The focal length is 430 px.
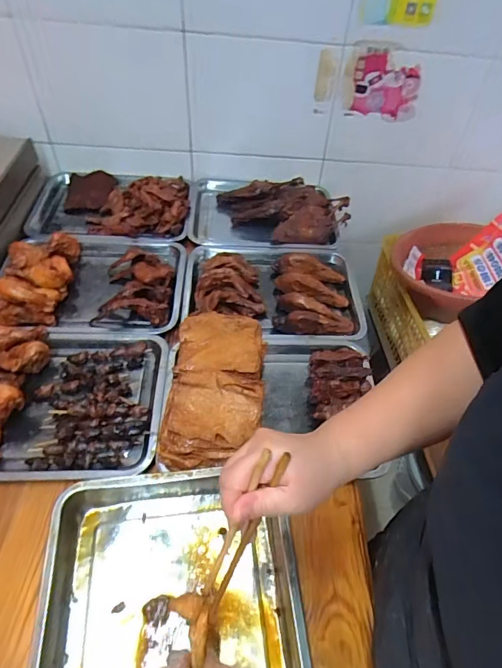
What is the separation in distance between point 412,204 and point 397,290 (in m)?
0.307

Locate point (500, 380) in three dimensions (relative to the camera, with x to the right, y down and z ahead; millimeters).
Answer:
(160, 30, 268)

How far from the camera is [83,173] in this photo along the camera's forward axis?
1.081m

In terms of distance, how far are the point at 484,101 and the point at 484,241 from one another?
0.345 metres

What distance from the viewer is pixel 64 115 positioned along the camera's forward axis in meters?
0.976

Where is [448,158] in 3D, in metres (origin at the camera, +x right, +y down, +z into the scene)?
(0.498, -0.443, 1.068)

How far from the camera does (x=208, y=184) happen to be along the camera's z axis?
1074mm

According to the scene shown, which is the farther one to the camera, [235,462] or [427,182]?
[427,182]

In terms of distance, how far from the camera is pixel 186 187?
3.439 ft

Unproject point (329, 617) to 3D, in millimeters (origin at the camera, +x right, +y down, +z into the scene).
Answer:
(99, 354, 528)

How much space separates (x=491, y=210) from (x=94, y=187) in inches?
41.12

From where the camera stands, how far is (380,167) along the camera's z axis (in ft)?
3.599

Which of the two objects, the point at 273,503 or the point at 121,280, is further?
the point at 121,280

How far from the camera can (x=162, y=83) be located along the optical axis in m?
0.839

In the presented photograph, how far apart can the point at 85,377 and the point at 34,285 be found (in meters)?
0.229

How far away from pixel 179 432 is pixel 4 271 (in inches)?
18.37

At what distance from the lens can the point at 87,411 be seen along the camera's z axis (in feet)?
2.164

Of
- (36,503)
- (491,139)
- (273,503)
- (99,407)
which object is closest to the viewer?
(273,503)

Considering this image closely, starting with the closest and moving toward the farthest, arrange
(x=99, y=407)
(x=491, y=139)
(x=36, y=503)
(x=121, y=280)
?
1. (x=36, y=503)
2. (x=99, y=407)
3. (x=121, y=280)
4. (x=491, y=139)

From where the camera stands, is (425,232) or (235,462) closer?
(235,462)

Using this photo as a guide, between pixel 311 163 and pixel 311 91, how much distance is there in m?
0.221

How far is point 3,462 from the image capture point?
625 millimetres

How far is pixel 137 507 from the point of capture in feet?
1.964
